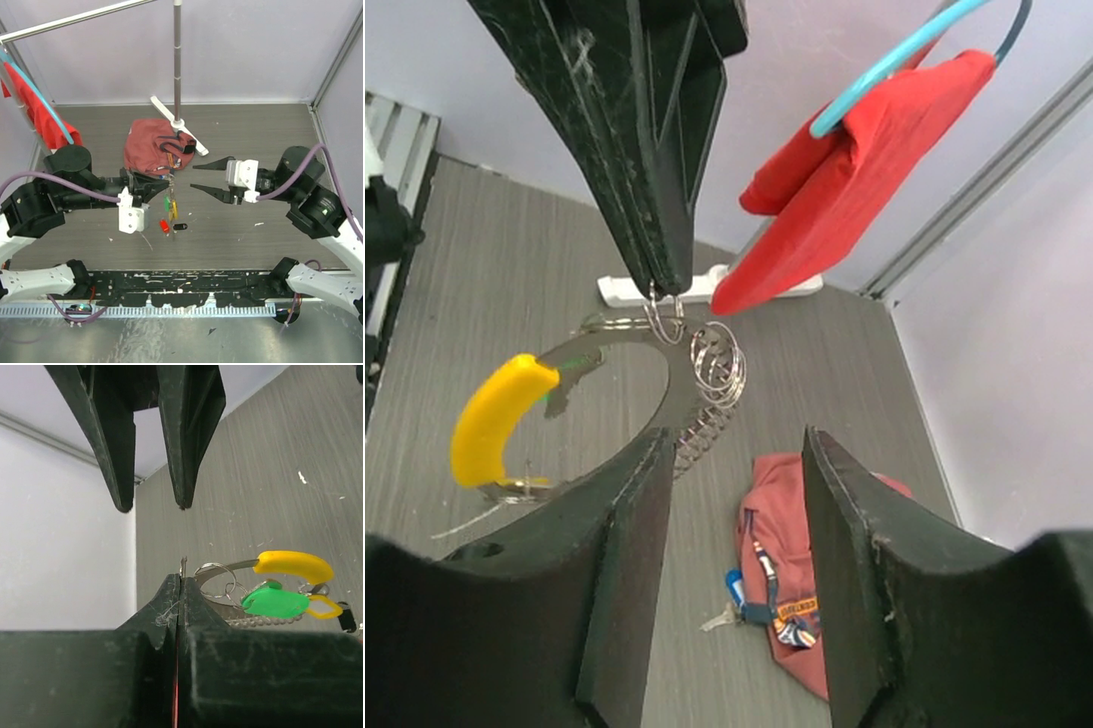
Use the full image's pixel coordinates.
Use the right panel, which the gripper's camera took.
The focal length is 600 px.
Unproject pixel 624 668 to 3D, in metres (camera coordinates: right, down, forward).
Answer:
(-0.016, 0.047, 0.091)

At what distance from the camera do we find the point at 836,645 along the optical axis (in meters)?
0.093

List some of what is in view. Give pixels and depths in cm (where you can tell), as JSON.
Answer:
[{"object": "keyring", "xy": [712, 369]}, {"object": "blue-tagged key", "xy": [738, 592], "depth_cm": 57.1}]

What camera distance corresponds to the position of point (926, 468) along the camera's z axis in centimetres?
83.2

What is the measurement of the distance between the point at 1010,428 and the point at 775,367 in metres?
0.326

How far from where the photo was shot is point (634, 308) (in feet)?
2.358

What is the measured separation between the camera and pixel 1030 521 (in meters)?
0.733

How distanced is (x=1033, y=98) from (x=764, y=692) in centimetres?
80.2

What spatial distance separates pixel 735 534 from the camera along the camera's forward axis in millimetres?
614

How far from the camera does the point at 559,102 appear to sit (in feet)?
0.489

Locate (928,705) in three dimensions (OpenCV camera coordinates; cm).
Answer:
(2.0, 3.4, 5.8)

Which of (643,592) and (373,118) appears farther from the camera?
(373,118)

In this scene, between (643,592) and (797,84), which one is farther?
(797,84)

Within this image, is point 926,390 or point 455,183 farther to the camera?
point 926,390

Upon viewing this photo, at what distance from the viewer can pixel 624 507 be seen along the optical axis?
9.4 cm

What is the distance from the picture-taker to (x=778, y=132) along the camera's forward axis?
798 mm

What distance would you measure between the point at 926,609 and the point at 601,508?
0.187 ft

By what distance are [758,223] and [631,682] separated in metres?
0.862
